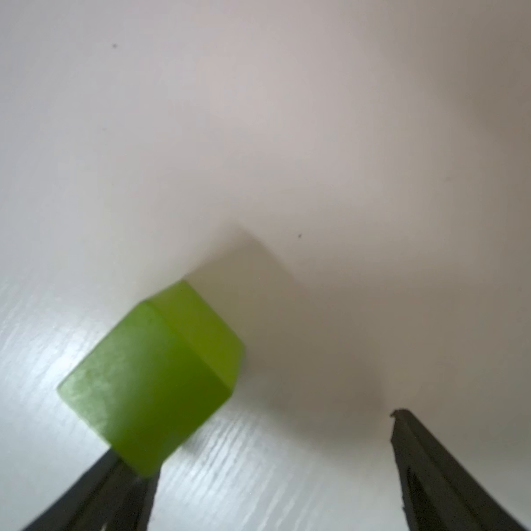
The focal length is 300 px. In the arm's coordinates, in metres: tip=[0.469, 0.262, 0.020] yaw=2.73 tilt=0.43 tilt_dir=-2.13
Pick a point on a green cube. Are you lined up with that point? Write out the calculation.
Green cube: pixel (154, 377)
Where the gripper would land: (269, 415)
Offset right in the image ≈ -0.030 m
Offset up in the image ≈ 0.026 m
Image right, in the arm's axes = (cos(yaw), sin(yaw)) = (cos(2.73), sin(2.73)) = (-0.916, 0.400)
Image up, in the arm's axes = (-sin(yaw), cos(yaw)) = (-0.400, -0.916)
Move = offset right × image right + offset up × image up = -0.030 × (-0.916, 0.400) + 0.026 × (-0.400, -0.916) = (0.017, -0.036) m
Goal = tip + move = (0.469, 0.262) + (0.017, -0.036) = (0.486, 0.226) m
Length of the move = √(0.017² + (-0.036)²) = 0.040 m
Lined up (within 0.02 m)? 0.040 ≥ 0.02, so no
